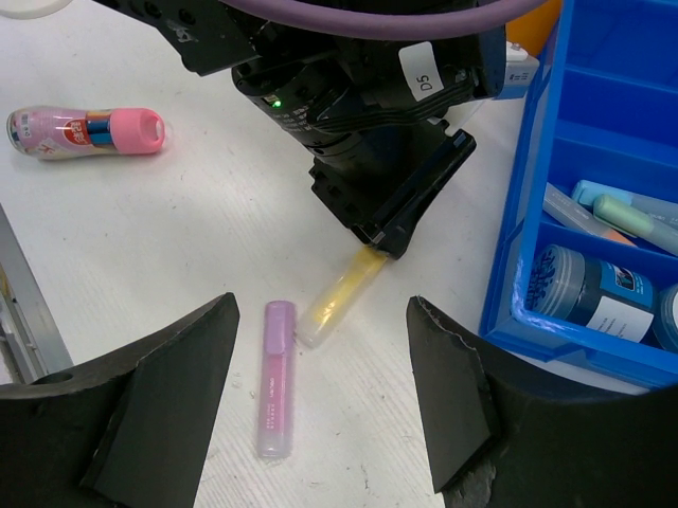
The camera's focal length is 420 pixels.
1. Of the two upright gridlines in a rule-of-thirds overlay, which one, right or left, is closer to the green highlighter at (627,219)?
right
2. If the pink-capped bottle at (43,131) slid steadily rightward across the picture while the yellow highlighter at (331,307) stayed put, would their side-to-side gap shrink at first?
yes
3. If a pan meant to centre the pink-capped bottle at (43,131) went the right way but far too far, which edge of the view would the pink-capped bottle at (43,131) drift toward, left or right?
right
4. Rotate the picture 90 degrees clockwise: which edge, bottom or top, is the green highlighter at (627,219) now closer to?
bottom
